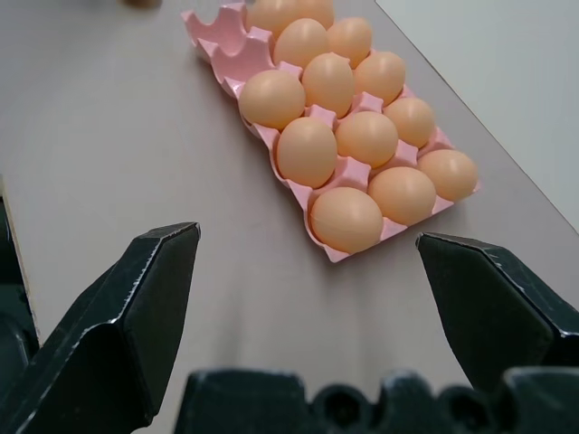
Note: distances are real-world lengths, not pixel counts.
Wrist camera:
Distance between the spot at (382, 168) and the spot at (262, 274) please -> 10.6 cm
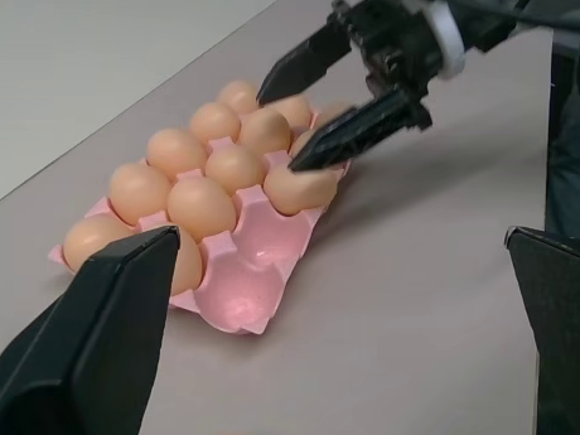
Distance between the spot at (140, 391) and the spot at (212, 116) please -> 31.5 cm
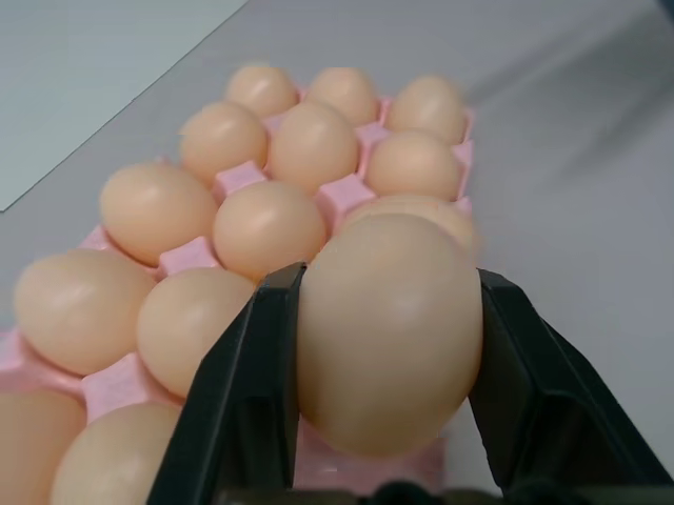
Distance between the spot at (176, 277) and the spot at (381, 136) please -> 11.5 cm
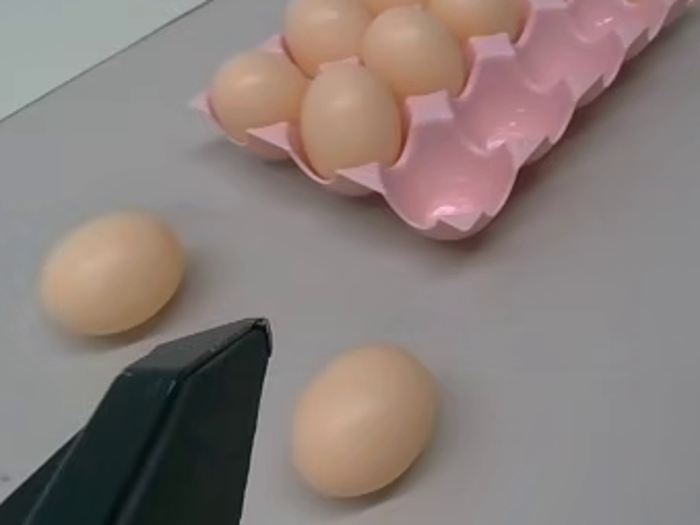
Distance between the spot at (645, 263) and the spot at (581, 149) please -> 7.2 cm
